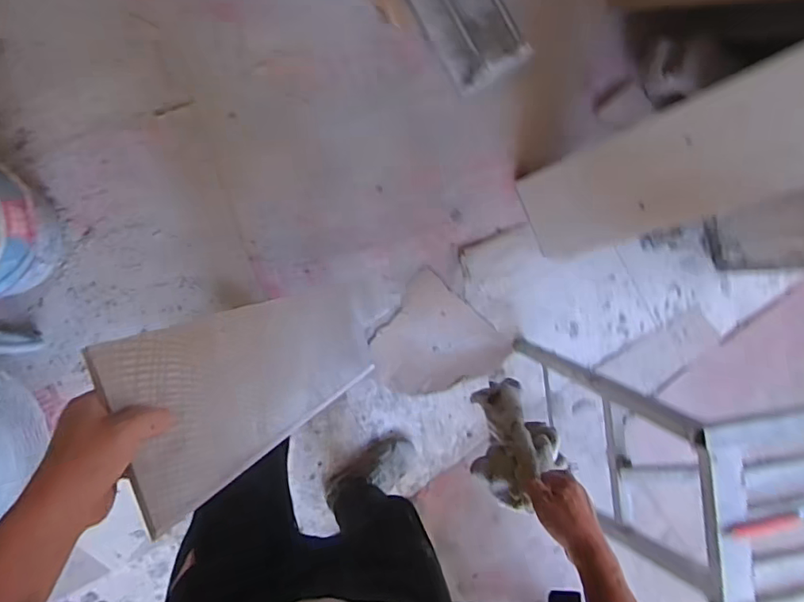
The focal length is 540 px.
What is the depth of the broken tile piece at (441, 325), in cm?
139.0
